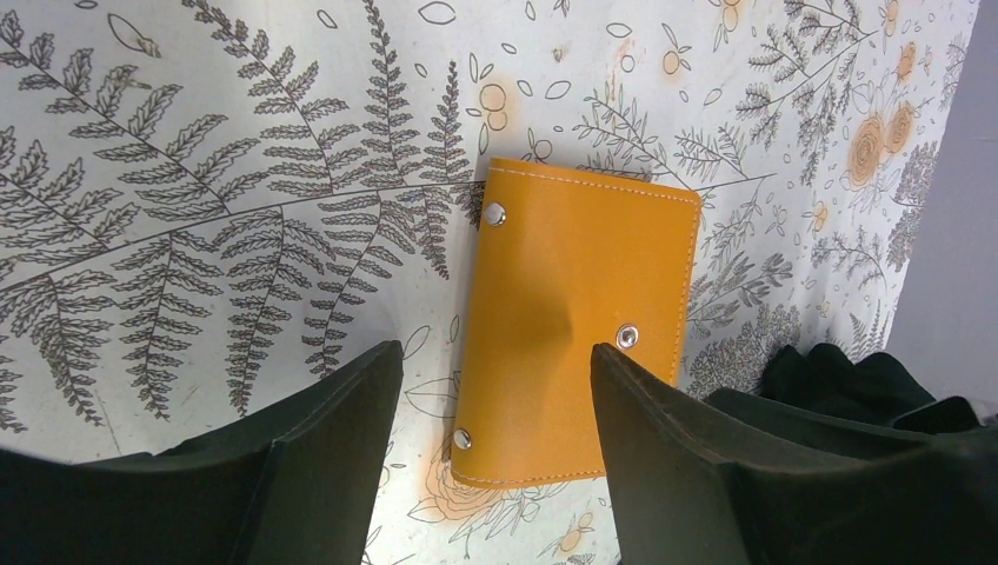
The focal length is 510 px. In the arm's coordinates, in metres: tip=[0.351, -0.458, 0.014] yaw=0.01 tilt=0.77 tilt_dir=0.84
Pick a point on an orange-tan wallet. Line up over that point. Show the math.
Orange-tan wallet: pixel (584, 264)
Spot straight below the gripper: (486, 345)
Error right in the image ≈ 0.033 m
Error up in the image ≈ 0.022 m
Image right, in the arm's axes = (cos(yaw), sin(yaw)) = (cos(0.01), sin(0.01)) = (1.000, 0.010)
Image up, in the arm's axes = (-sin(yaw), cos(yaw)) = (-0.010, 1.000)
Move = error right × image right + error up × image up = 0.033 × (1.000, 0.010) + 0.022 × (-0.010, 1.000) = (0.033, 0.022) m
Target = tip + move = (0.351, -0.458) + (0.033, 0.022) = (0.384, -0.436) m
Distance to move = √(0.033² + 0.022²) = 0.040 m
Lined up before the move (within 0.02 m)? 0.040 ≥ 0.02, so no
